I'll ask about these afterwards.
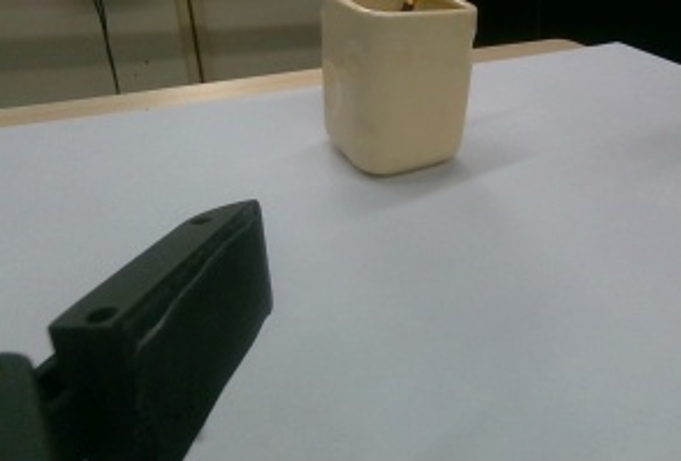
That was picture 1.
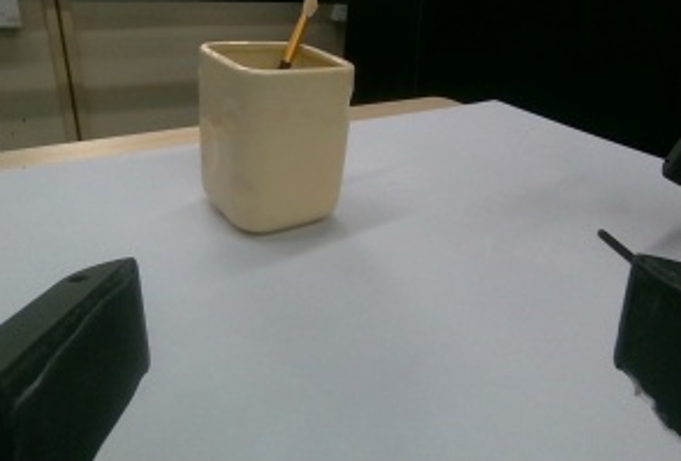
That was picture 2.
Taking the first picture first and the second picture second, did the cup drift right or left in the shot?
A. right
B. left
B

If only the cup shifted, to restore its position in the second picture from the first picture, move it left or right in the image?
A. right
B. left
B

